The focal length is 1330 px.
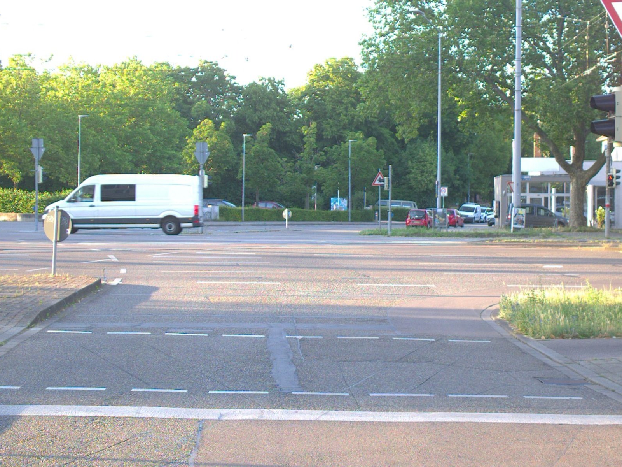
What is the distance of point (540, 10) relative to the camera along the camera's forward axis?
216 ft

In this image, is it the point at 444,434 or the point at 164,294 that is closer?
the point at 444,434

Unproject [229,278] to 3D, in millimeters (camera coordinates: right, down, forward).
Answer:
(-1597, 880, 26188)

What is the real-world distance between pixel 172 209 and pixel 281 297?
113 feet

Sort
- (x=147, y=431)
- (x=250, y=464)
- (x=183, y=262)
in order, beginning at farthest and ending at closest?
(x=183, y=262)
(x=147, y=431)
(x=250, y=464)

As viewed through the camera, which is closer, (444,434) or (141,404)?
(444,434)

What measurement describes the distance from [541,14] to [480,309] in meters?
45.1

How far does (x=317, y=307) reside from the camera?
66.5 feet

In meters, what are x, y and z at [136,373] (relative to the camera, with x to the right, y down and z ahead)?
(-1.64, 1.30, 12.45)

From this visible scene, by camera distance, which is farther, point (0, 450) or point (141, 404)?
point (141, 404)

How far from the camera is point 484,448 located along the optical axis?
892 cm

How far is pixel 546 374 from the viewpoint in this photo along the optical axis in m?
13.4

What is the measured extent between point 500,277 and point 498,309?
22.7 feet

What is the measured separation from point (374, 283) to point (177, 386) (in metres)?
14.2

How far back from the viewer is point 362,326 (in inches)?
694

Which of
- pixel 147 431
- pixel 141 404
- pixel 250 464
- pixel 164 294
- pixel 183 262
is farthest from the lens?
pixel 183 262

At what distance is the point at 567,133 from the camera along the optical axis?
6497cm

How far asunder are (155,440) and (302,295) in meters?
13.7

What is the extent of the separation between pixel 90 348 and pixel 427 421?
541cm

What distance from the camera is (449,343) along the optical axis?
16112 mm

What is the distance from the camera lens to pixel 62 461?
816 centimetres

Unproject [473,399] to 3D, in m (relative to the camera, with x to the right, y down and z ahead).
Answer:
(1.39, 1.41, 11.39)

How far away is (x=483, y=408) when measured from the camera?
10.9 m
